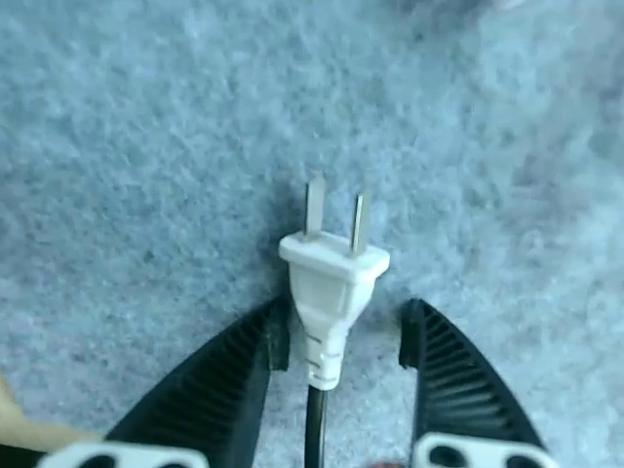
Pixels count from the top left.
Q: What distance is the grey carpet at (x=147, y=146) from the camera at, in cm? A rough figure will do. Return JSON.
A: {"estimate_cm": 10}
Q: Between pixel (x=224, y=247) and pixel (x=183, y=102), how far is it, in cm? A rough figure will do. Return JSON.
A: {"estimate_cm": 4}
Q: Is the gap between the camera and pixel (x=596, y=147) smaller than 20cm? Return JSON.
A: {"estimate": true}
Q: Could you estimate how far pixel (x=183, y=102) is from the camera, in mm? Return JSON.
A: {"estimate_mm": 101}
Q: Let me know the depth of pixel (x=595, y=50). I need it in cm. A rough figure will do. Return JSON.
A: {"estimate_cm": 10}
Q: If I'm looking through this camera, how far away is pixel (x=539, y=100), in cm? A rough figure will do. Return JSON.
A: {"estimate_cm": 11}
